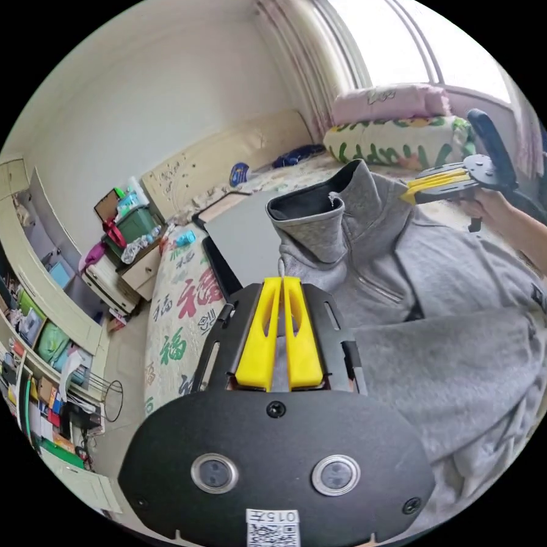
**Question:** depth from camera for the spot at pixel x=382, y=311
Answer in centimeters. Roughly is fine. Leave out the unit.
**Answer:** 38

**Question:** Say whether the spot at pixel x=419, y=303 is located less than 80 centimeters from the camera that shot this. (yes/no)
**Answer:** Yes

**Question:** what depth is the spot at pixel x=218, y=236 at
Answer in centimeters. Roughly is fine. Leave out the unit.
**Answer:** 121

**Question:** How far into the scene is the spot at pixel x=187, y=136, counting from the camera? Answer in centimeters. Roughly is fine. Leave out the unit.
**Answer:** 211

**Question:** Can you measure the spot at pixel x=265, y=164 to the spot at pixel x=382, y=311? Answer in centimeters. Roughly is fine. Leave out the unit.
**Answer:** 323

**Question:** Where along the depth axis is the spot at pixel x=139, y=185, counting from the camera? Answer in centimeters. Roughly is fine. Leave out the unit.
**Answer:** 210

